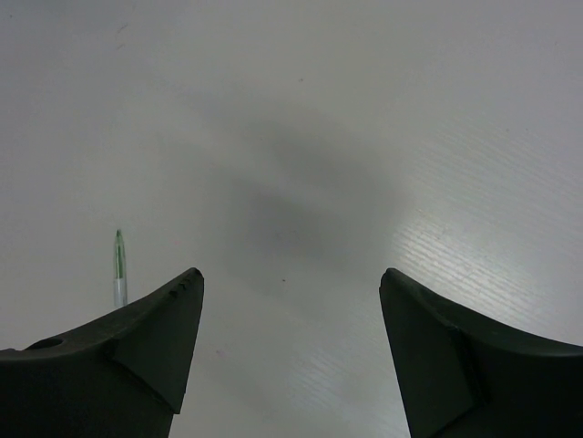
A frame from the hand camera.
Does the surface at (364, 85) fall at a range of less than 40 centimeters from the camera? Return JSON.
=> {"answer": true}
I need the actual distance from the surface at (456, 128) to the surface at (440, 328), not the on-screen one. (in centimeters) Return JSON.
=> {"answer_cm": 23.5}
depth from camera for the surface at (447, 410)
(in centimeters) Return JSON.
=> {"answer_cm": 8.5}
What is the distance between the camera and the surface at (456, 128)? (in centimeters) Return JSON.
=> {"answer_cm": 28.0}
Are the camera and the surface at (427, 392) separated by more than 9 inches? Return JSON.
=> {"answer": false}
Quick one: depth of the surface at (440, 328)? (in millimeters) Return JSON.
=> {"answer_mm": 87}
